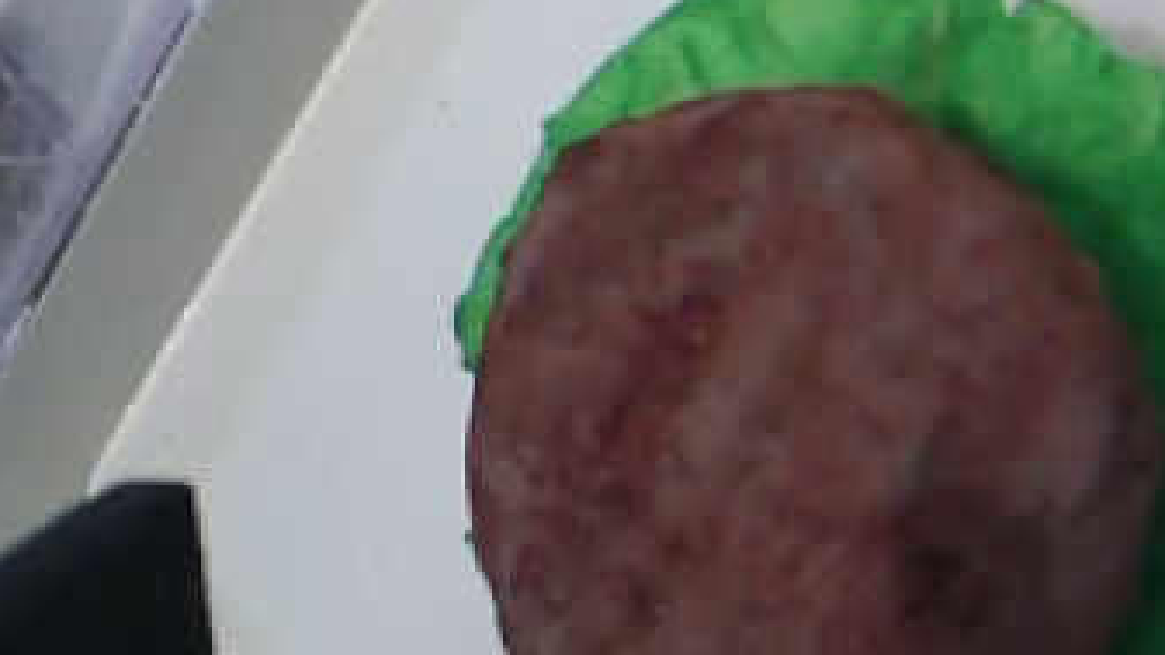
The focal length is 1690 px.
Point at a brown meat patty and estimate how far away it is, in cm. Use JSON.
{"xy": [816, 452], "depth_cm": 19.0}
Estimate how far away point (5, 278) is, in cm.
31.8
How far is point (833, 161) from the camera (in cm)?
19.1
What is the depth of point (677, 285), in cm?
19.7
